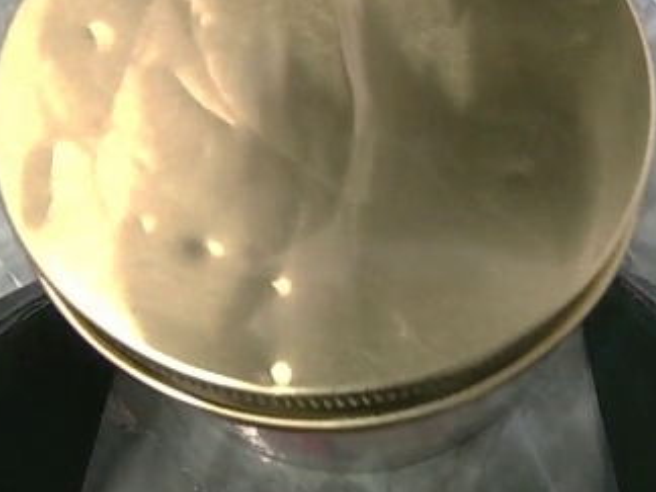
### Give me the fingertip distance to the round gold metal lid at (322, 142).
around 61 millimetres

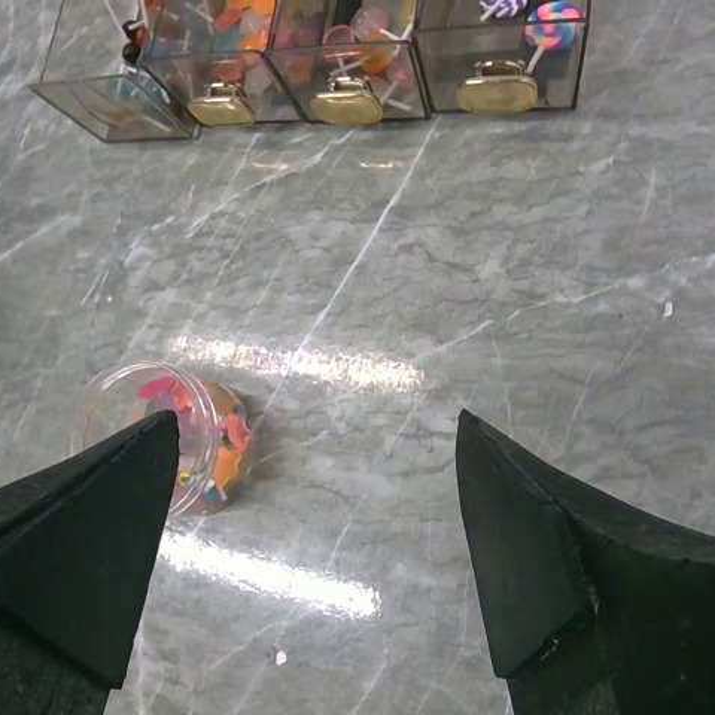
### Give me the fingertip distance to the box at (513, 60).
around 233 millimetres

